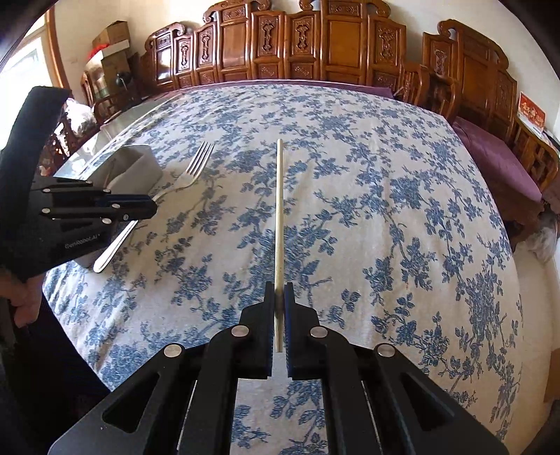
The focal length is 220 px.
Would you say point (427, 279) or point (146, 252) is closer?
point (427, 279)

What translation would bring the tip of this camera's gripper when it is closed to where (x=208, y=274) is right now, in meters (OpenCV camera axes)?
(-0.068, 0.000, 0.067)

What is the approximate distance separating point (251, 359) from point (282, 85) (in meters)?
0.720

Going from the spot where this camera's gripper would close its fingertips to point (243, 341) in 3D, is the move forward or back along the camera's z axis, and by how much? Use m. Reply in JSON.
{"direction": "back", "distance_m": 0.059}

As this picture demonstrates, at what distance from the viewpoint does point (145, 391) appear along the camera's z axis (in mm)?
44

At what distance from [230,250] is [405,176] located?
0.256m

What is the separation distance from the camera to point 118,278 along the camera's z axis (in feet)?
0.650

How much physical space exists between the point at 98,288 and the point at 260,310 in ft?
0.776

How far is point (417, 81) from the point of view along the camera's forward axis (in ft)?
1.702

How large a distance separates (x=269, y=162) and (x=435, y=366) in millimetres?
314

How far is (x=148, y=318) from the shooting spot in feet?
0.558

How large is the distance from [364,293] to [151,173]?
32.6 cm

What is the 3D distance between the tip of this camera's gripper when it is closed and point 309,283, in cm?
6.1

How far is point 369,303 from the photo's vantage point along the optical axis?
167mm

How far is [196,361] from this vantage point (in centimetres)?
6.4

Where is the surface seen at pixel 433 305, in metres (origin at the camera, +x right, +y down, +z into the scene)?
(0.145, 0.064, 0.156)

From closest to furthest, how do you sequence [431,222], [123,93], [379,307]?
1. [379,307]
2. [431,222]
3. [123,93]

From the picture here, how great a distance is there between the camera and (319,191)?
252 mm

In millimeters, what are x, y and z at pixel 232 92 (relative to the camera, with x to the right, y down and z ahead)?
(-147, -459, 565)

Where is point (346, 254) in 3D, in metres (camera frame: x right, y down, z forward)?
(0.065, 0.017, 0.198)

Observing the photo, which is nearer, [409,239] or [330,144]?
[409,239]

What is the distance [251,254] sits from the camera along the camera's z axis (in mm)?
206

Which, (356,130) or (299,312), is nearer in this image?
(299,312)

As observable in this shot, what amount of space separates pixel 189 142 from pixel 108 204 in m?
0.284

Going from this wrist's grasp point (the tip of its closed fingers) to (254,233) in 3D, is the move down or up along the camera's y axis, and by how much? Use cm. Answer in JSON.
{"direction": "up", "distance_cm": 3.9}

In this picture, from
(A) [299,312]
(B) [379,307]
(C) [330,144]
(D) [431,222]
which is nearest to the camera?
(A) [299,312]

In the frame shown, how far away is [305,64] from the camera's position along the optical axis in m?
0.961
